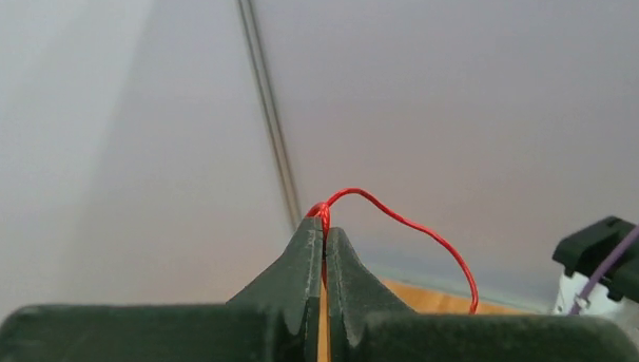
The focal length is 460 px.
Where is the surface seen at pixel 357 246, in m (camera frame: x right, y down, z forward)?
(0.101, 0.169, 1.186)

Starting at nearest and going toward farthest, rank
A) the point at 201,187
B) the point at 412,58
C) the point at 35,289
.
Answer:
the point at 35,289
the point at 412,58
the point at 201,187

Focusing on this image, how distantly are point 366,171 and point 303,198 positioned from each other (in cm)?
22.5

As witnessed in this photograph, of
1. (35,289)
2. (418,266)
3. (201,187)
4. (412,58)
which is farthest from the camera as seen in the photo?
(418,266)

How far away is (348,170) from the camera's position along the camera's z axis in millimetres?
1083

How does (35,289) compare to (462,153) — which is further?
(462,153)

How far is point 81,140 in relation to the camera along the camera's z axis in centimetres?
73.4

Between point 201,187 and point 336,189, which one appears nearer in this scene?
point 201,187

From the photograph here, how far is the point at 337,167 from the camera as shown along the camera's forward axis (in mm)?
1096

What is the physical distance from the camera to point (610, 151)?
0.771m

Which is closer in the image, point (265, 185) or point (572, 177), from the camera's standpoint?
point (572, 177)

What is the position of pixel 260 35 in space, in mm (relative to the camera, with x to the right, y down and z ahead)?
(-131, -328, 1024)

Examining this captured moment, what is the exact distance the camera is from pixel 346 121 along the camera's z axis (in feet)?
3.347

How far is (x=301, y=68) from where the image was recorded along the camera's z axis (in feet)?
3.324

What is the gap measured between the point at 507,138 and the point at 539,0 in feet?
0.819

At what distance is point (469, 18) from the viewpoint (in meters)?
0.784

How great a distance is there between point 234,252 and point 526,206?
64.8 cm

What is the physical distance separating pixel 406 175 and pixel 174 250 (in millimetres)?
515

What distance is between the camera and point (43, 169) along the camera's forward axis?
68.8cm

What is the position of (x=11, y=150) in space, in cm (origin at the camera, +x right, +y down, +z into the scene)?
(-43.7, -4.4, 64.5)

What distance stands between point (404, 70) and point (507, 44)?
197mm

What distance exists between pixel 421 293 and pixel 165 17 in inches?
30.72

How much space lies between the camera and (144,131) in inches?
32.74
